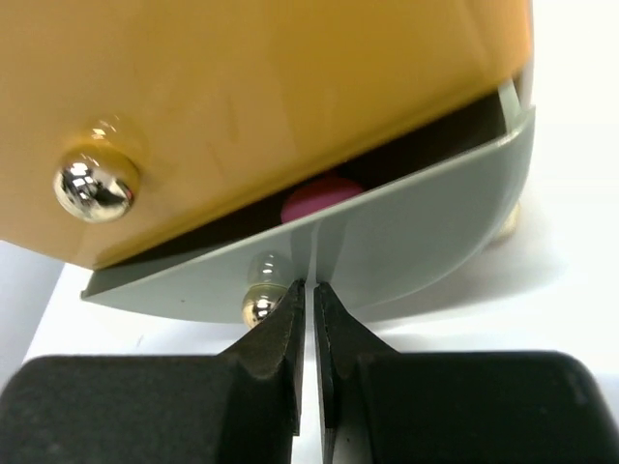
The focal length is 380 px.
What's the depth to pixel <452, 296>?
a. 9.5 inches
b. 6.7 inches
b

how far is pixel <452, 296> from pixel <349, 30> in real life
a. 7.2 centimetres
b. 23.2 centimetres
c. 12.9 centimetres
c

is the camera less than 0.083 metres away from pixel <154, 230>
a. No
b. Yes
a

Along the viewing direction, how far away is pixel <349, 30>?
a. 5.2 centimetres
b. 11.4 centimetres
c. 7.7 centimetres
c

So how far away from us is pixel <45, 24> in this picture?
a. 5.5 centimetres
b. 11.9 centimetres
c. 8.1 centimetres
c

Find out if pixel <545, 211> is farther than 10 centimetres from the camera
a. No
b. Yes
b

